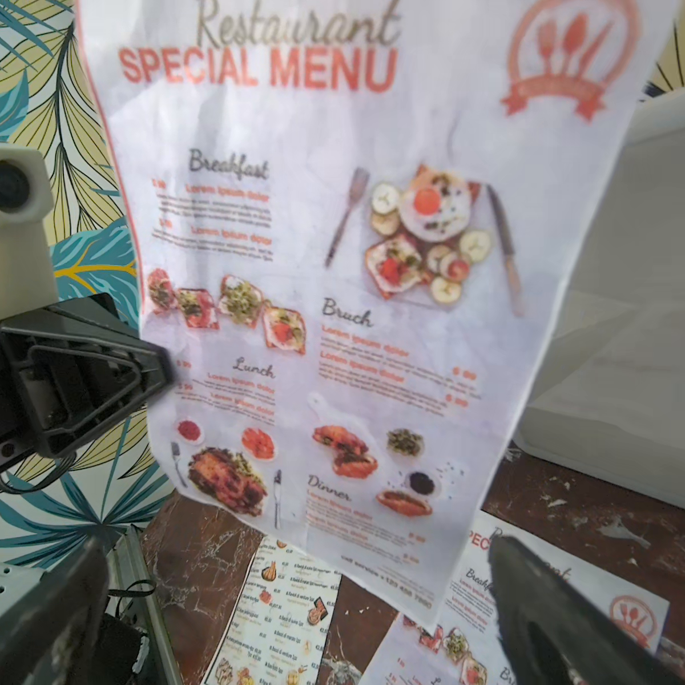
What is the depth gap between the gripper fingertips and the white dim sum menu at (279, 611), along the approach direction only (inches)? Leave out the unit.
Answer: 6.7
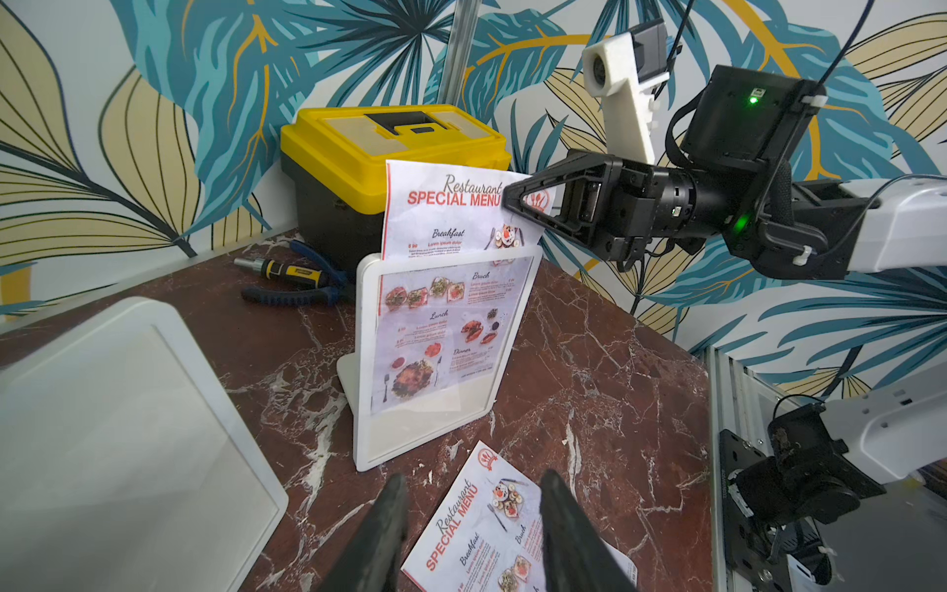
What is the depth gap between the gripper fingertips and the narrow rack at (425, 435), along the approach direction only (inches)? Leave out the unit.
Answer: 7.8
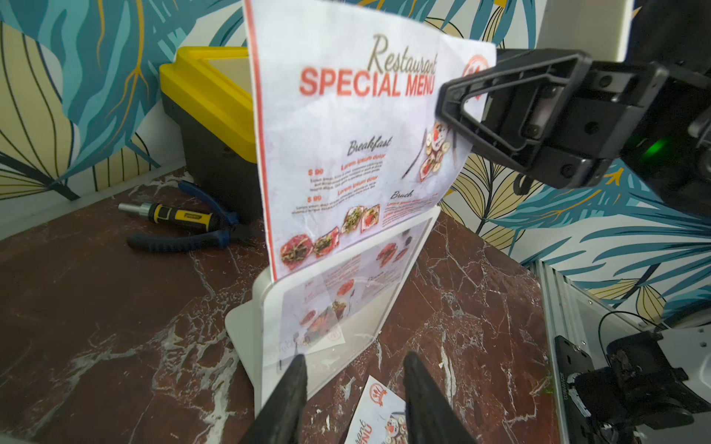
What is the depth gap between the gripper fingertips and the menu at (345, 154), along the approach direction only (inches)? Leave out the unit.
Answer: 2.0
